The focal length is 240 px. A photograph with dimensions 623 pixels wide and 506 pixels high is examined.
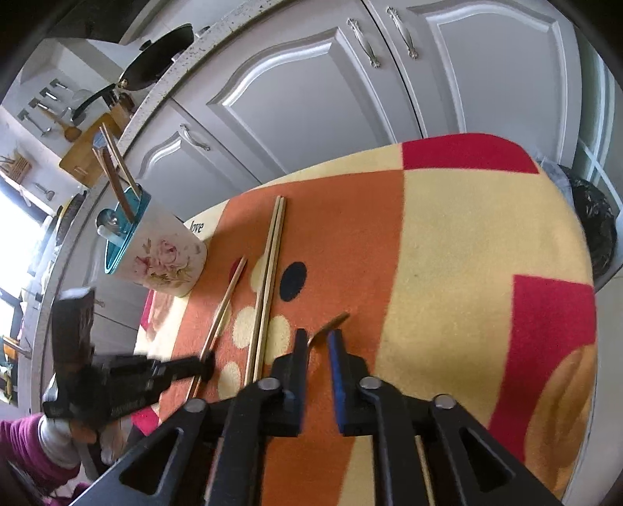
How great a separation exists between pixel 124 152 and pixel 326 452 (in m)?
0.830

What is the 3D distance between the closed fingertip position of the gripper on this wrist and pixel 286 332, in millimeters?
62

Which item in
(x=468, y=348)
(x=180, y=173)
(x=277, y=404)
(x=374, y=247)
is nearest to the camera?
(x=277, y=404)

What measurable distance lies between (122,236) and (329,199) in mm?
296

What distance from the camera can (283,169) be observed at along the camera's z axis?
57.3 centimetres

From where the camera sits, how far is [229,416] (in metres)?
0.061

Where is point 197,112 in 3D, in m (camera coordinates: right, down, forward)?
(-0.265, -0.373, 0.404)

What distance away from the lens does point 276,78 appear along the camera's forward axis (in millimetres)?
334

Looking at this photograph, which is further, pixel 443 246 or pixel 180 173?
pixel 180 173

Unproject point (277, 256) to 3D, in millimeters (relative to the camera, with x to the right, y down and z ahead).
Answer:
(-35, -19, 227)

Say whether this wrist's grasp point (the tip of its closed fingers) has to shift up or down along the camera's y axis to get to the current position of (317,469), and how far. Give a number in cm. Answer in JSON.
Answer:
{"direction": "down", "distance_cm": 9.6}

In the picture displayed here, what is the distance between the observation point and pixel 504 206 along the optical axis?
130 mm

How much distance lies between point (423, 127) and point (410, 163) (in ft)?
1.025

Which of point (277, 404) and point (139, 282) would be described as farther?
point (139, 282)

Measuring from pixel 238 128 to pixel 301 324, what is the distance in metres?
0.492

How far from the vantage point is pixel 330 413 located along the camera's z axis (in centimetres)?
14.0

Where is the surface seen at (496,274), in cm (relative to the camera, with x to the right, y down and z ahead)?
(11.6, -0.1, 12.0)

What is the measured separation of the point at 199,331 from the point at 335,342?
19.8 centimetres

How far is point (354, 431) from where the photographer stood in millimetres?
67

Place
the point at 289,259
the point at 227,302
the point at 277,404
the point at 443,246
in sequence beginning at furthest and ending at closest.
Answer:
the point at 227,302 → the point at 289,259 → the point at 443,246 → the point at 277,404

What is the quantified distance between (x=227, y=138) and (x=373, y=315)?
0.544 meters

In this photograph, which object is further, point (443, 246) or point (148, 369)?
point (148, 369)

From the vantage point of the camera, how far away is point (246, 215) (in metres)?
0.292

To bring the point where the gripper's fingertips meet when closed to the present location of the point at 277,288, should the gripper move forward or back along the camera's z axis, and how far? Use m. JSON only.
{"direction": "forward", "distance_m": 0.083}

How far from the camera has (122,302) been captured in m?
0.621

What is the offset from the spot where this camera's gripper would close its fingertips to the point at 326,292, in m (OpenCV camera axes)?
(0.009, -0.024, 0.053)

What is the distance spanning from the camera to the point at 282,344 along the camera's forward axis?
18.4 cm
